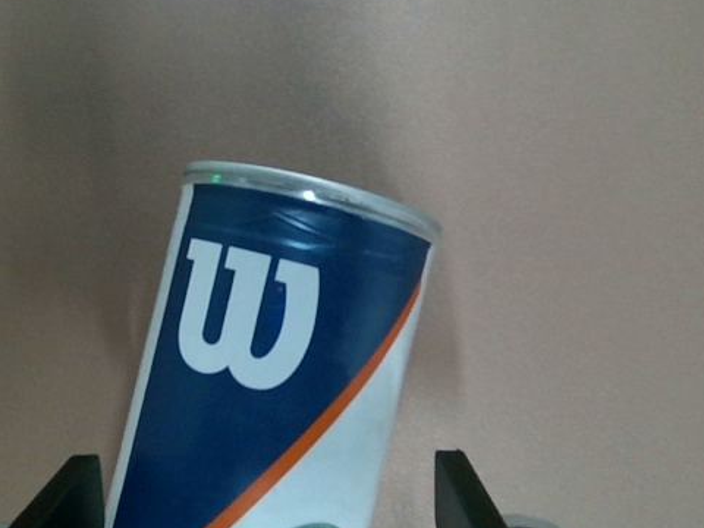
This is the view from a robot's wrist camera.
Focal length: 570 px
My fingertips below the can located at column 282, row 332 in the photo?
Yes

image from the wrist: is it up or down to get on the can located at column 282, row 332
Up

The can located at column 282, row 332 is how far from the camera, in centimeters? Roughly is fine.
13 centimetres

